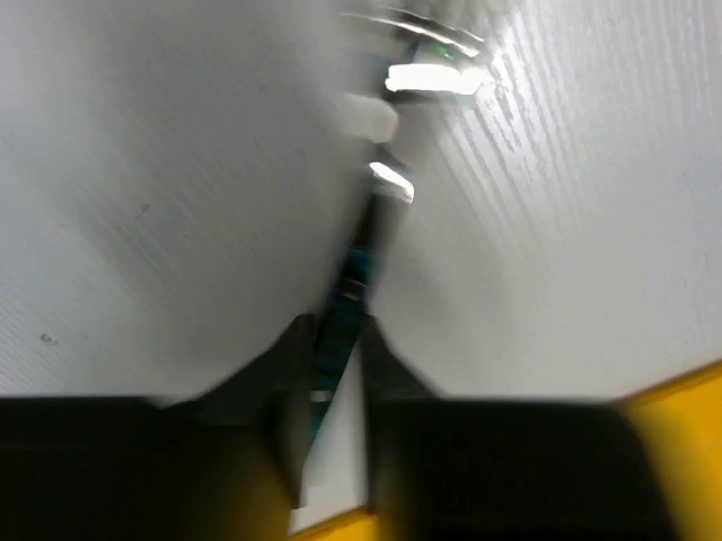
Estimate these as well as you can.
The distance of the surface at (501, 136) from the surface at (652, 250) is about 0.066 m.
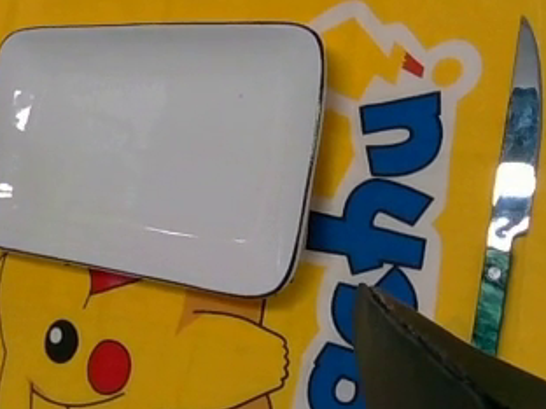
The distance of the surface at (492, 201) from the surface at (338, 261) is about 0.084 m.
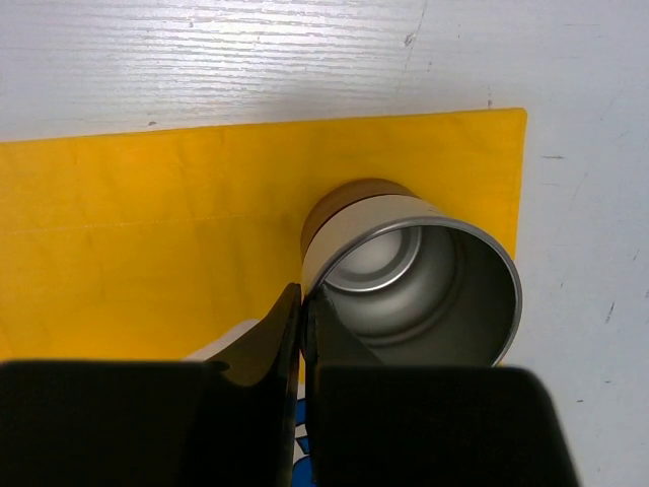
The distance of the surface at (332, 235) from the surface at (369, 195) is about 0.040 m.
